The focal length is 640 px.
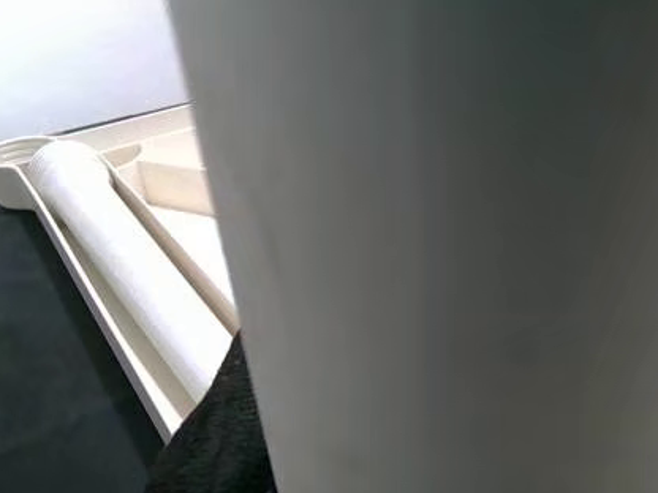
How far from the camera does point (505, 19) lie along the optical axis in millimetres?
37

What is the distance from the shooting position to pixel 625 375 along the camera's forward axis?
47 millimetres

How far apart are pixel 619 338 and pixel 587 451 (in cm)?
1.2

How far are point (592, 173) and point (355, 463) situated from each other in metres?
0.033

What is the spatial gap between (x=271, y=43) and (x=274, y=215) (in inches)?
0.52

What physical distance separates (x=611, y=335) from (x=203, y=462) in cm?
4.0

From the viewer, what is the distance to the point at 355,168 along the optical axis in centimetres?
4.4

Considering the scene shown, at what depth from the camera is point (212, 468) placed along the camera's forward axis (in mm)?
62

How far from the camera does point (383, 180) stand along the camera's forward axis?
43 mm

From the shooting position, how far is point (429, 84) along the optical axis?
40 millimetres

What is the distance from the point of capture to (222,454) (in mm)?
63

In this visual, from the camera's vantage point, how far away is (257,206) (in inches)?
2.02

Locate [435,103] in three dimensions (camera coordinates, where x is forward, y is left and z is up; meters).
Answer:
(0.040, -0.007, 0.009)

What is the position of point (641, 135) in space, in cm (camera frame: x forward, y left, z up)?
(3.8, -1.9, 0.7)

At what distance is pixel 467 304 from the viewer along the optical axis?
0.045 m

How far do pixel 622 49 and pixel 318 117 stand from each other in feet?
0.063

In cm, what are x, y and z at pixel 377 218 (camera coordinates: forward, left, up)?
(4.5, -0.3, 0.2)
